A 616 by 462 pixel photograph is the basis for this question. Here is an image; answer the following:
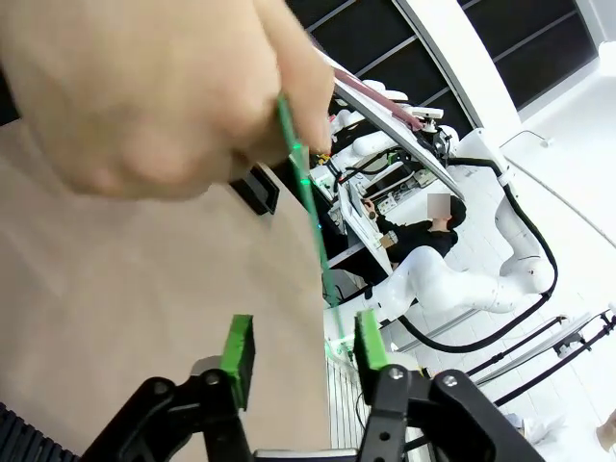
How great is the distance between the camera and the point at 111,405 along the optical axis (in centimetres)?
23.5

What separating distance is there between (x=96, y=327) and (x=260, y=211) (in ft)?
1.526

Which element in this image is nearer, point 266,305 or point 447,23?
point 266,305

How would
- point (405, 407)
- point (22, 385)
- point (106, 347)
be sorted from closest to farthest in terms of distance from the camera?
1. point (405, 407)
2. point (22, 385)
3. point (106, 347)

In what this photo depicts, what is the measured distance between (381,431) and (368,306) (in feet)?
2.883

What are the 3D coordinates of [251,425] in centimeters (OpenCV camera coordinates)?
(-6.4, 21.8, 35.7)

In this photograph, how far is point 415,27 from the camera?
3.826 m

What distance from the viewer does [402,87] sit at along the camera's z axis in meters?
4.313

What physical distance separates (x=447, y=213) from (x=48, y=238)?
2.516 meters

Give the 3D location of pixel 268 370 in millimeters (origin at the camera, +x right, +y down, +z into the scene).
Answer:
(-53, 181, 446)

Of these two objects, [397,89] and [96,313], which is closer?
[96,313]

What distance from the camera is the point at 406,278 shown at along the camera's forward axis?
0.918 metres

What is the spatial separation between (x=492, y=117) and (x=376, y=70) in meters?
1.726

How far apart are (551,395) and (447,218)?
1.531 meters

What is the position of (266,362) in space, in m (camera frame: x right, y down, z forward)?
(-0.057, 0.172, 0.454)

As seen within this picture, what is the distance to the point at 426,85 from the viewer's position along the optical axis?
168.27 inches

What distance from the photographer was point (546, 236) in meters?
2.802

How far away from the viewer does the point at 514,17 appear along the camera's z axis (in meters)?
3.505

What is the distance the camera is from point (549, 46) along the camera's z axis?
144.25 inches

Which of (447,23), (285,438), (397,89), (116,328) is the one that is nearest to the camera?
(116,328)

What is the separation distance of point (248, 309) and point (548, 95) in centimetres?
547.0

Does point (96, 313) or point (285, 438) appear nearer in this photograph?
point (96, 313)

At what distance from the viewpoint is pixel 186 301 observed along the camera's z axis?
39.4 cm
